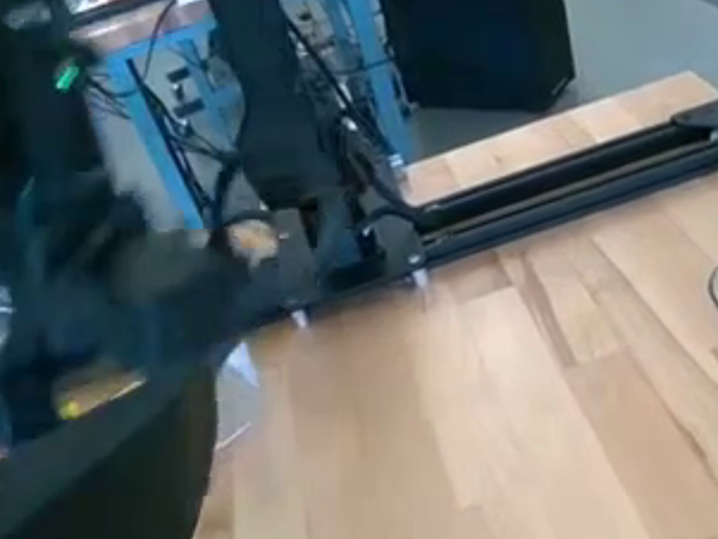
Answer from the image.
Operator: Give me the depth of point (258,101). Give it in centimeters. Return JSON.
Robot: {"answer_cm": 58.2}
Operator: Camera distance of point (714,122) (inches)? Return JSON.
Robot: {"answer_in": 26.3}
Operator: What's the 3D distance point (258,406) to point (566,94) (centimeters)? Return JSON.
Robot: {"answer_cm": 232.3}
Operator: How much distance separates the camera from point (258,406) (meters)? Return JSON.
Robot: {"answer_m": 0.588}
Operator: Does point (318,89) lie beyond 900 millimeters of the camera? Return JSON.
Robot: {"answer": false}
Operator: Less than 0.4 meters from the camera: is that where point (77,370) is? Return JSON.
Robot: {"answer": true}
